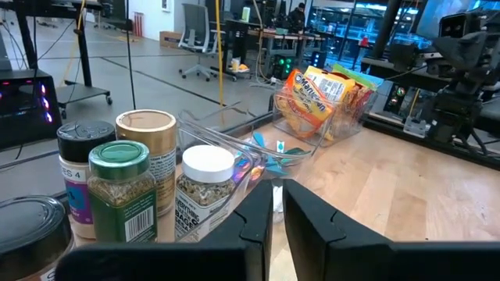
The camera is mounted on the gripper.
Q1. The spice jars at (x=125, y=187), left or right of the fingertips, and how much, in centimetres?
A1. left by 11.1 cm

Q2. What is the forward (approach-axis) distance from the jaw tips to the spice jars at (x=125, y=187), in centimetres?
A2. 7.8 cm

